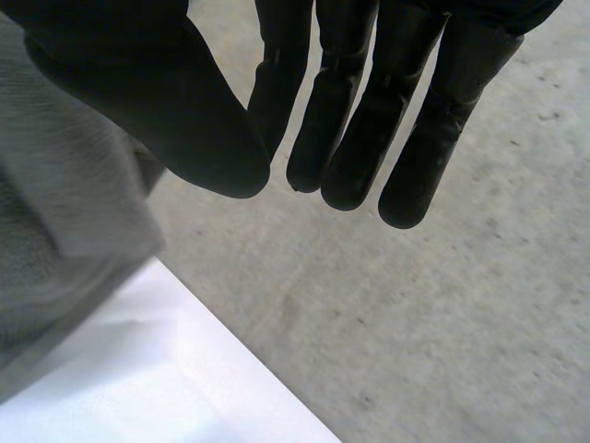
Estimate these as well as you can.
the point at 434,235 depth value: 550 millimetres.
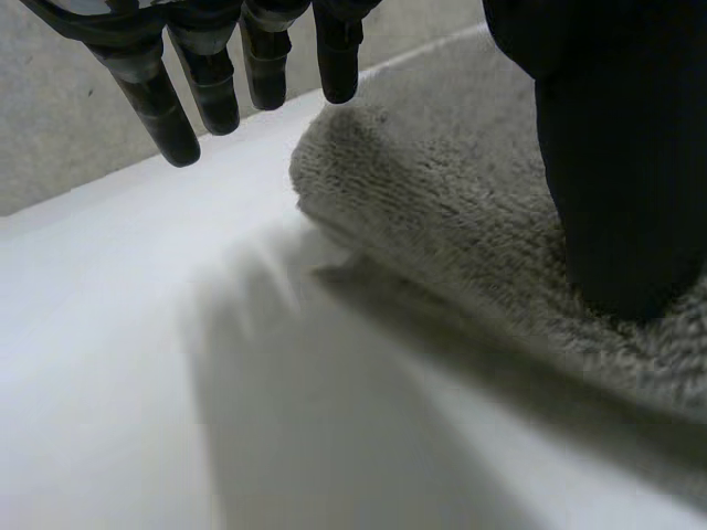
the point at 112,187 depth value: 541 millimetres.
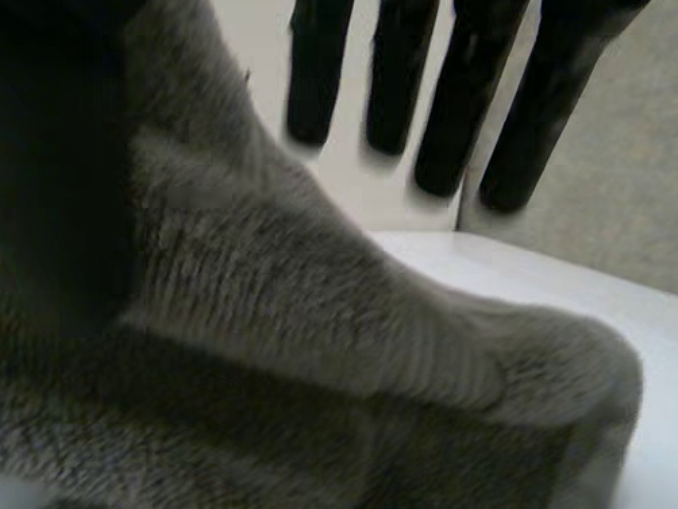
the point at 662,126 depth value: 584 millimetres.
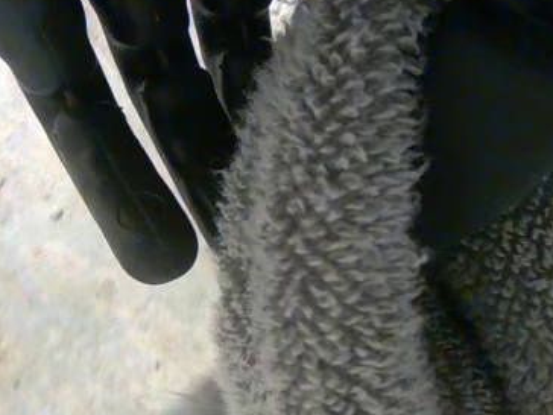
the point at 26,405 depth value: 531 millimetres.
